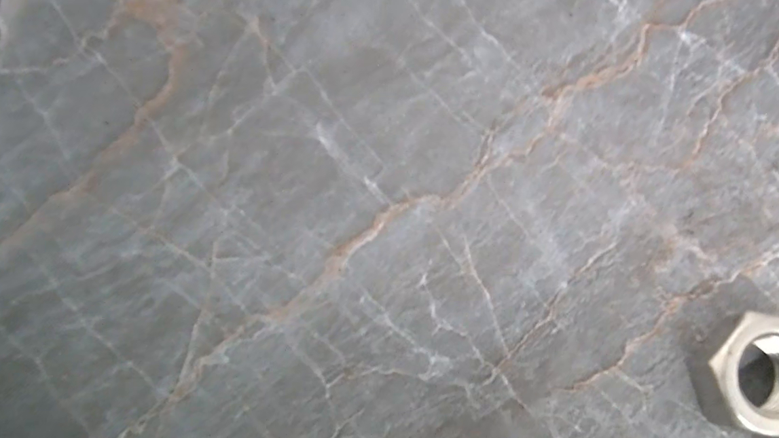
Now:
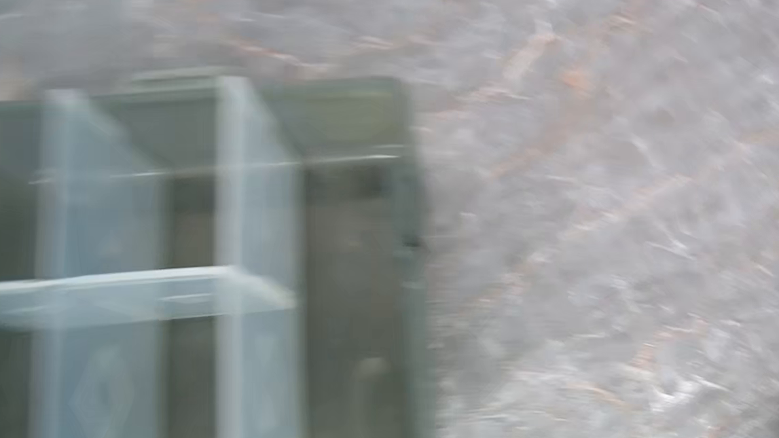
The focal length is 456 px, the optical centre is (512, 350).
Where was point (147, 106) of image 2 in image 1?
out of view
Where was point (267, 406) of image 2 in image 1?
out of view
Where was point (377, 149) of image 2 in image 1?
out of view
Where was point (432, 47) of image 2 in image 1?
out of view
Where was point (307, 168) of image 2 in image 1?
out of view
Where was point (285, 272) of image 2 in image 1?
out of view
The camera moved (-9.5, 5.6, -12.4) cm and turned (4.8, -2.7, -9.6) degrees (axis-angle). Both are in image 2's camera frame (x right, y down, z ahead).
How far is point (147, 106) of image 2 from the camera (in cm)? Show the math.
Match in image 1: out of view, so can't triangulate
Depth ≈ 18.2 cm
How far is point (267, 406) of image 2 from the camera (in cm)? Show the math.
Match in image 1: out of view, so can't triangulate
Depth ≈ 17.8 cm
